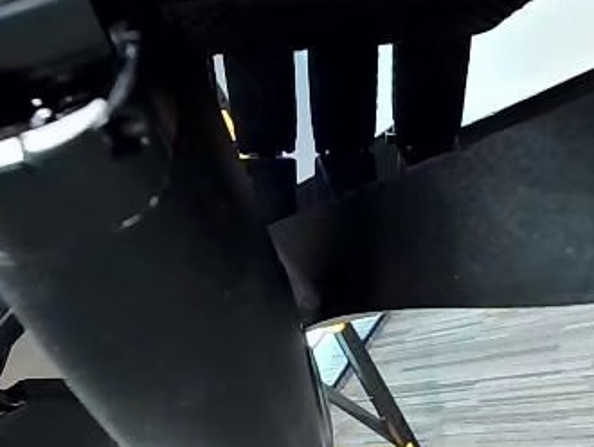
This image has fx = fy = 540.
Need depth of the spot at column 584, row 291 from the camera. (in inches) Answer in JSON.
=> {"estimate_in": 3.5}
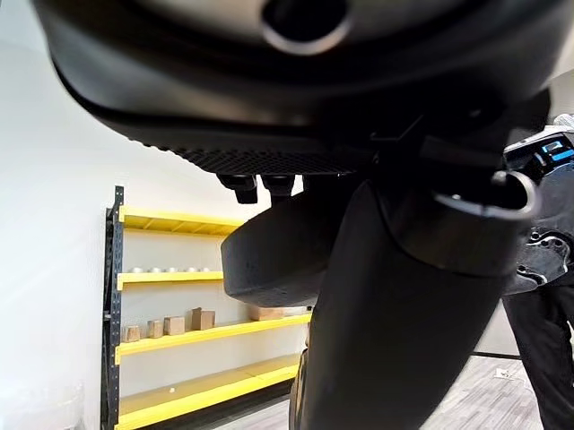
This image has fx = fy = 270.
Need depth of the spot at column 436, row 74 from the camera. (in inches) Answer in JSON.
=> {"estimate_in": 1.7}
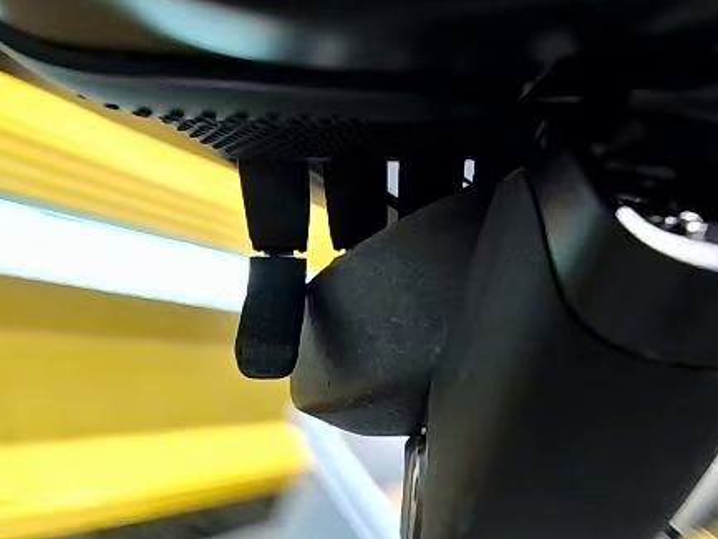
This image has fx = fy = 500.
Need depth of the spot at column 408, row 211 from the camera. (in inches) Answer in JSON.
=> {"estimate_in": 5.2}
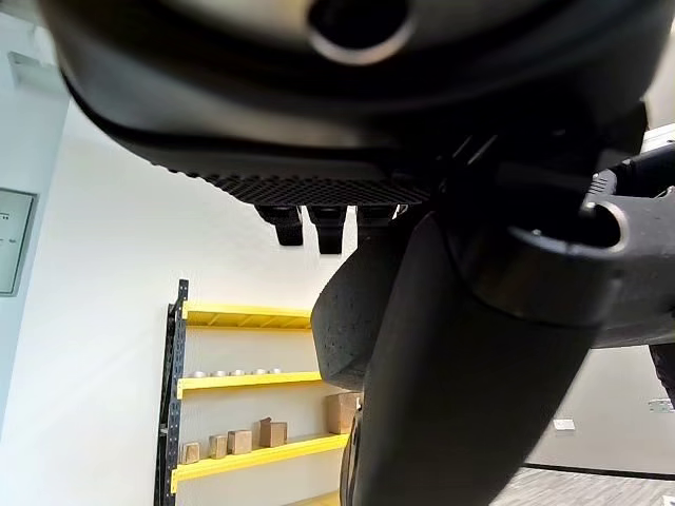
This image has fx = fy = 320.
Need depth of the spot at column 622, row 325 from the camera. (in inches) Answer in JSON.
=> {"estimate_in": 3.2}
